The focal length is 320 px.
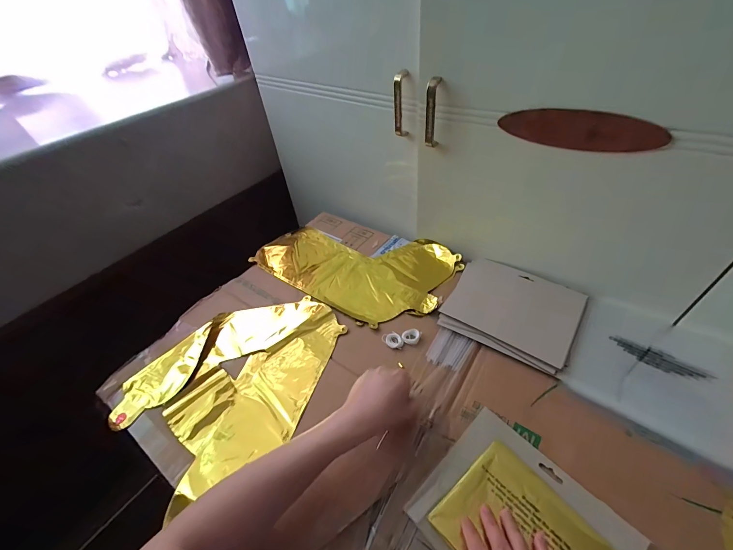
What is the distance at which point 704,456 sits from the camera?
0.377 m

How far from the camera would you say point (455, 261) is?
0.649 meters

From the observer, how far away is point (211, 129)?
0.936 m

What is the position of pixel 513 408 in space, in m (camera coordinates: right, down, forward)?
(0.202, 0.184, 0.445)

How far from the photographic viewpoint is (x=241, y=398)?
0.484 m

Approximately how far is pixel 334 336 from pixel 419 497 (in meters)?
0.255

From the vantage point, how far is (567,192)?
2.056 feet

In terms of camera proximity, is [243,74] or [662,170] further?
[243,74]

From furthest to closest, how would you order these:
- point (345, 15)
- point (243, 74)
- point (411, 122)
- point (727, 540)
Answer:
1. point (345, 15)
2. point (243, 74)
3. point (411, 122)
4. point (727, 540)

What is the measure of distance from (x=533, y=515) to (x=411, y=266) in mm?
435

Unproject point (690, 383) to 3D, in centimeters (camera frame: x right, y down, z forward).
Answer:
(44.9, 15.0, 44.8)

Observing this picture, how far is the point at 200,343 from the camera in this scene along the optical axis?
553 millimetres

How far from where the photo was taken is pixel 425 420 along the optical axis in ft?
1.435

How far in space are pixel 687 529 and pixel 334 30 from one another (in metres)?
1.855

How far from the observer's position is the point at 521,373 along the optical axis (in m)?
0.476

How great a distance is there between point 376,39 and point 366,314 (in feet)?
4.841

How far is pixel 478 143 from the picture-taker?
637 mm

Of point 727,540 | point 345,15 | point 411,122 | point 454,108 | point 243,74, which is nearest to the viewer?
point 727,540

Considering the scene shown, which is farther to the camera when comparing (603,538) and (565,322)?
(565,322)

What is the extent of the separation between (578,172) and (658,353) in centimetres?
33.6

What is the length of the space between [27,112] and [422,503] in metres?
1.497

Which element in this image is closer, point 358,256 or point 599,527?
point 599,527

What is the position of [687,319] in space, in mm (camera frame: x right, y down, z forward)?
(503, 70, 505)
